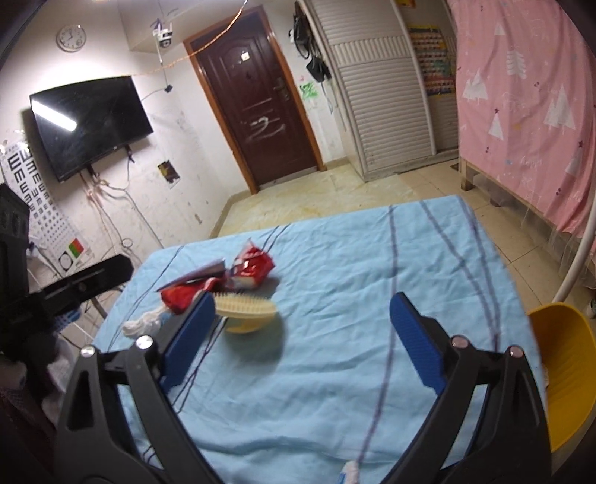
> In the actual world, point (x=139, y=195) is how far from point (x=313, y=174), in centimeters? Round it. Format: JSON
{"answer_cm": 180}
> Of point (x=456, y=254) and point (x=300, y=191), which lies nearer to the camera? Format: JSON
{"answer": "point (x=456, y=254)"}
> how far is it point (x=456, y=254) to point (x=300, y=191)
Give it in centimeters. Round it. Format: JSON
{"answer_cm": 214}
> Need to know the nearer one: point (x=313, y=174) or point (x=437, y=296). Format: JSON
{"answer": "point (x=437, y=296)"}
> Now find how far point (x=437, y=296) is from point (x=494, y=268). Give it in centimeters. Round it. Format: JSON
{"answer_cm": 7}
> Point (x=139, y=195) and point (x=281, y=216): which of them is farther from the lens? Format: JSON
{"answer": "point (x=281, y=216)"}
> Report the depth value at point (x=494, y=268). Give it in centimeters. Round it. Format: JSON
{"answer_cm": 15}
